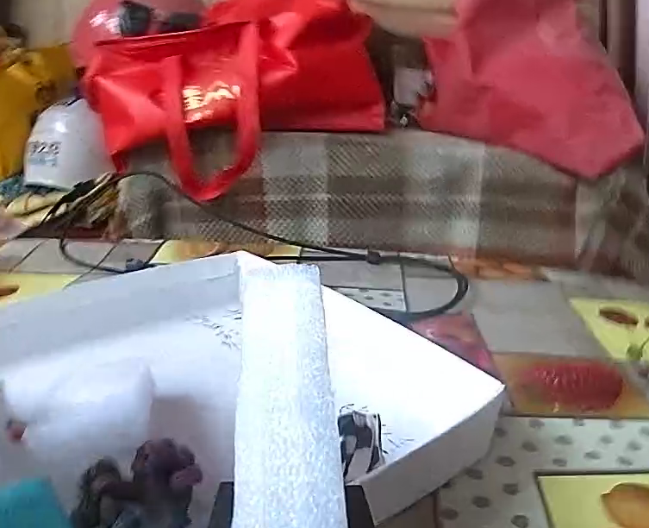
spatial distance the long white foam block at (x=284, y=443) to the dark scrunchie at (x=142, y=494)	11.6 cm
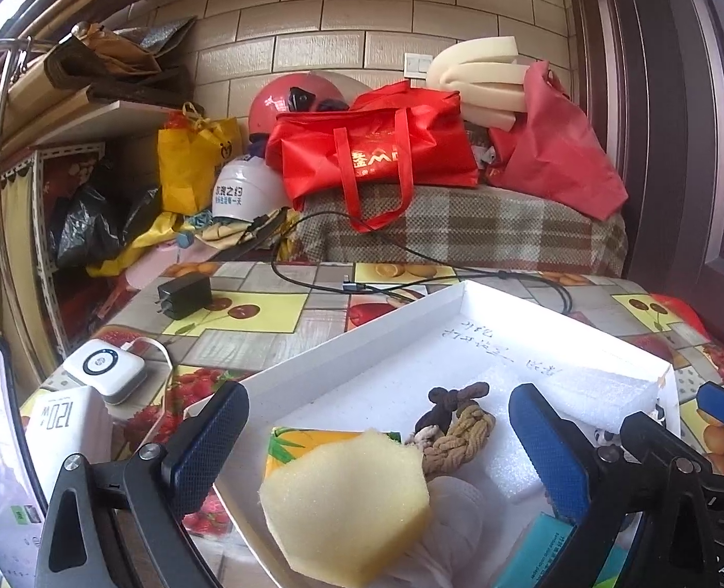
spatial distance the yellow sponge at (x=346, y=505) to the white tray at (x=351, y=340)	14.8 cm
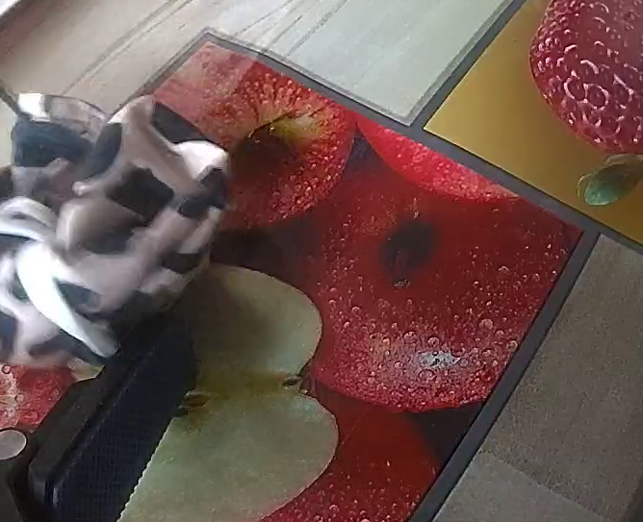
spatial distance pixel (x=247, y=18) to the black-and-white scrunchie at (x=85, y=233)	10.1 cm
